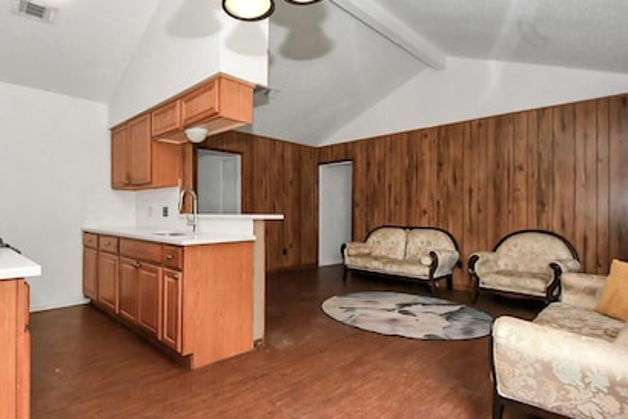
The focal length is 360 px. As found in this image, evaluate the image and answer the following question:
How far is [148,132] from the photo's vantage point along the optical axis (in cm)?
325

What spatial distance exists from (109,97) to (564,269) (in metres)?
5.33

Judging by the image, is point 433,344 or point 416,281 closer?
point 433,344

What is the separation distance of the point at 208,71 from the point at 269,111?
2875mm

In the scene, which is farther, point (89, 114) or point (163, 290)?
point (89, 114)

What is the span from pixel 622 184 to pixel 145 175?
5.08m

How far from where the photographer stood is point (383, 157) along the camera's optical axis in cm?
609

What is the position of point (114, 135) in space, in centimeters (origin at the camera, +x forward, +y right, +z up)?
(380, -230, 84)

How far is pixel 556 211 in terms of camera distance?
479cm

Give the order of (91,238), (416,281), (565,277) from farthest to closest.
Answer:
1. (416,281)
2. (91,238)
3. (565,277)

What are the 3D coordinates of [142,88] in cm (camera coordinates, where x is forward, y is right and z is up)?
(323, -167, 116)

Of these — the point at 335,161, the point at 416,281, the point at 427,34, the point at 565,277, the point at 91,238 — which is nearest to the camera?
the point at 565,277

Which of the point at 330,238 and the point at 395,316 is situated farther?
the point at 330,238

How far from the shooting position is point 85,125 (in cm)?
367

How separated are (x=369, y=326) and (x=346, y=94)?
3.58 m

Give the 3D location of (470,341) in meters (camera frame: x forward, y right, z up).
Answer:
(3.16, 1.24, -1.09)

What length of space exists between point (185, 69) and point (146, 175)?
114cm

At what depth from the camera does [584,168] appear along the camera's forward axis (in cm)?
464

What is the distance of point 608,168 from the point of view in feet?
14.8

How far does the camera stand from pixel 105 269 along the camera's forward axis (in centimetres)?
320

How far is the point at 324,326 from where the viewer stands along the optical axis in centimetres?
335

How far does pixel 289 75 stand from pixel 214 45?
2301 mm

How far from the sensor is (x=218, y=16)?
97.7 inches
